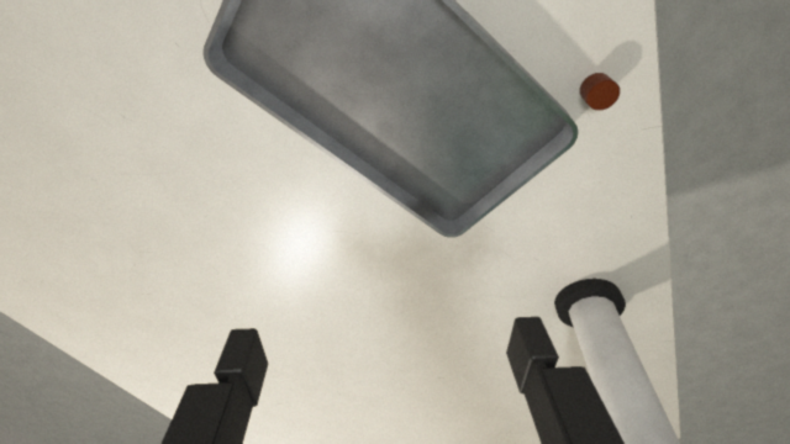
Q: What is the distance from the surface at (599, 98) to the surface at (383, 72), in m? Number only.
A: 0.205
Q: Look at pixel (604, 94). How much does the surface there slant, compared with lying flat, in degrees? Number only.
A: 0
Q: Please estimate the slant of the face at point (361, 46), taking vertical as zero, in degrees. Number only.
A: 90
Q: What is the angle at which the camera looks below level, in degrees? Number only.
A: 52
